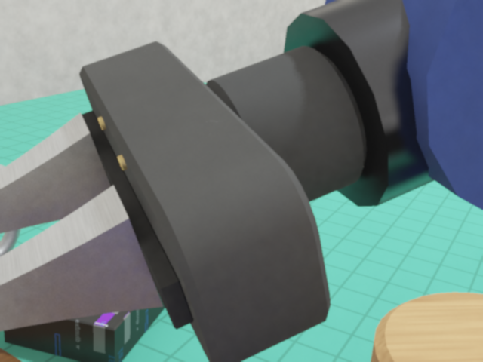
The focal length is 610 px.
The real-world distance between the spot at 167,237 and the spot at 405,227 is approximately 45.7 cm.
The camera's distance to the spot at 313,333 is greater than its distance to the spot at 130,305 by 20.5 cm.
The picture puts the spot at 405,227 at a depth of 57.6 cm.
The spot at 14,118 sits 85.5 cm from the camera.
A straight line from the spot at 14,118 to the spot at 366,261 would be 57.0 cm long.
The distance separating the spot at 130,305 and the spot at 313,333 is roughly 22.9 cm.
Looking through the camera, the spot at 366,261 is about 50.2 cm away.
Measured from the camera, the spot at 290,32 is 24.6 cm away.
